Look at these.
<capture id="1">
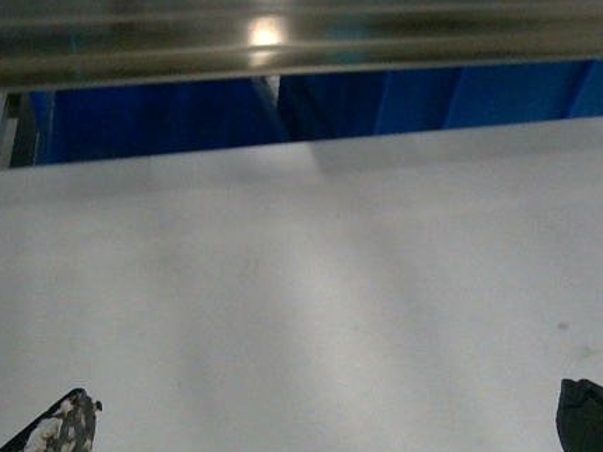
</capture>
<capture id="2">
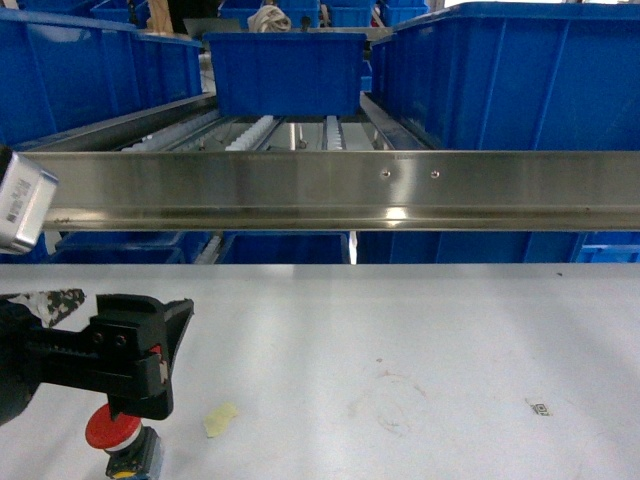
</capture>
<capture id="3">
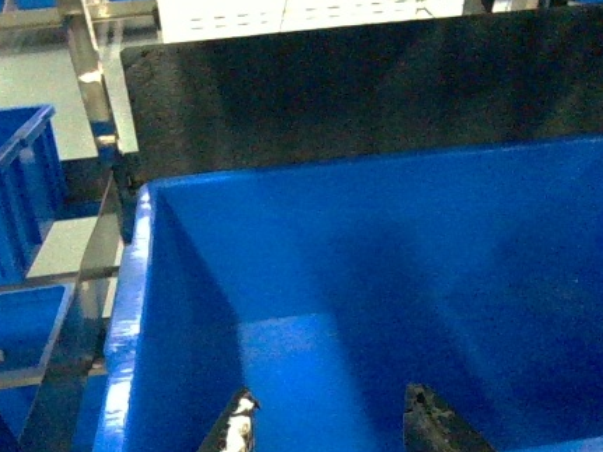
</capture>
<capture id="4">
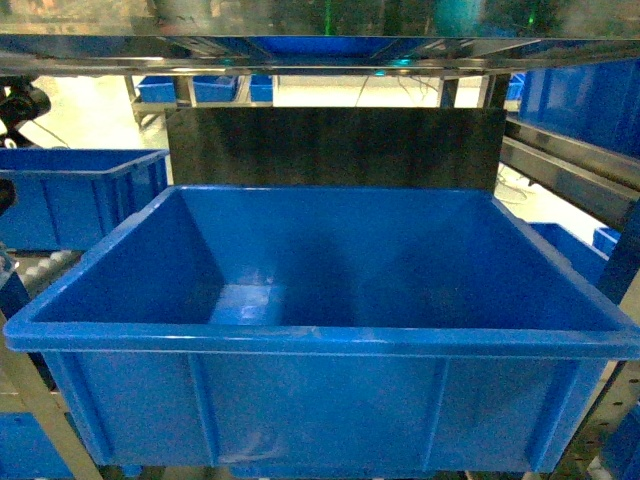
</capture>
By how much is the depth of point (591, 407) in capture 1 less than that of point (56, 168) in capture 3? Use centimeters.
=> 85.4cm.
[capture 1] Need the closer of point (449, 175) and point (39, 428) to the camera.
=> Point (39, 428).
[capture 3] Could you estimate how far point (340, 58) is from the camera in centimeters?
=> Roughly 50.5cm.
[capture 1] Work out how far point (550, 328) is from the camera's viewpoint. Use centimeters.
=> Roughly 31.8cm.
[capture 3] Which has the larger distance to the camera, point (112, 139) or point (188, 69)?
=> Point (112, 139).
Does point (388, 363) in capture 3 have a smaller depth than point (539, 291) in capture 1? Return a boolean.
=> False
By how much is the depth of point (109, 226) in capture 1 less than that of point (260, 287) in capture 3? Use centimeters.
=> 24.3cm.
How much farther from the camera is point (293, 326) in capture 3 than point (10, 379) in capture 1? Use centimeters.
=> 32.3cm.
